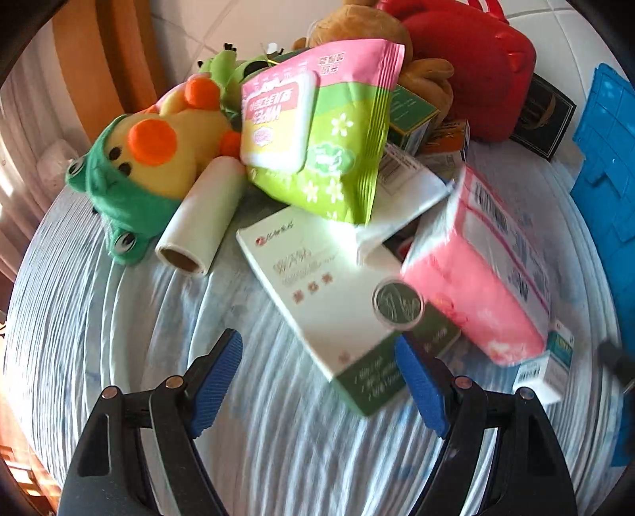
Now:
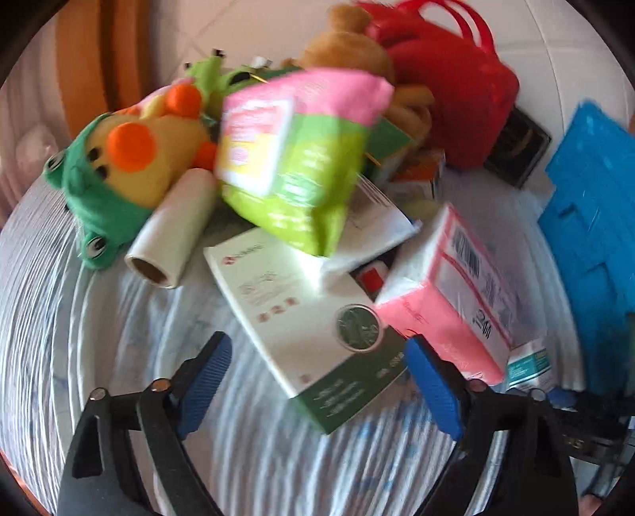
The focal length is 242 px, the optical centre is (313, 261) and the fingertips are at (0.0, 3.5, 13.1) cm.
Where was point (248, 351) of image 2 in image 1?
[284, 333]
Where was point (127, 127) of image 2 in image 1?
[145, 123]
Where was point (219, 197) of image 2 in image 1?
[247, 181]
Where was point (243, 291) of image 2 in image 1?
[276, 271]
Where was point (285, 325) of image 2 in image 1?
[321, 303]
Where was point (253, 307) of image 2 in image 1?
[287, 287]
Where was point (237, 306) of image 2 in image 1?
[271, 286]
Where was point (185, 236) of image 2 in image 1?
[214, 223]
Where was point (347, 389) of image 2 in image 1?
[388, 369]
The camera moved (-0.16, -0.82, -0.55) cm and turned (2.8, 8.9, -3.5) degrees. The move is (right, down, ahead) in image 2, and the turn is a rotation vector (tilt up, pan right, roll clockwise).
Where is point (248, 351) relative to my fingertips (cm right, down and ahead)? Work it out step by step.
In image 1: (284, 333)
Lens distortion: small
With the camera's turn undone = (284, 333) rotated by (-2.8, -8.9, 3.5) degrees = (239, 346)
Parallax in x = 239 - 248 = -9 px, too small to triangulate
Depth: about 15.5 cm
Right of the camera: about -4.5 cm
Down from the camera: about 6.3 cm
Offset = (right, down, depth) - fingertips = (-4.5, 6.3, 15.5) - (0.0, 3.5, 13.1) = (-4.5, 2.8, 2.4) cm
Is that point where the fingertips would close? no
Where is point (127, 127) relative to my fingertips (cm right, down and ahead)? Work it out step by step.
In image 1: (145, 123)
Lens distortion: too large to triangulate
Depth: about 13.3 cm
Right of the camera: about -15.6 cm
Down from the camera: about -11.2 cm
Offset = (right, down, depth) - fingertips = (-15.6, -11.2, 13.3) - (0.0, 3.5, 13.1) = (-15.6, -14.7, 0.2) cm
Is that point where the fingertips would close? no
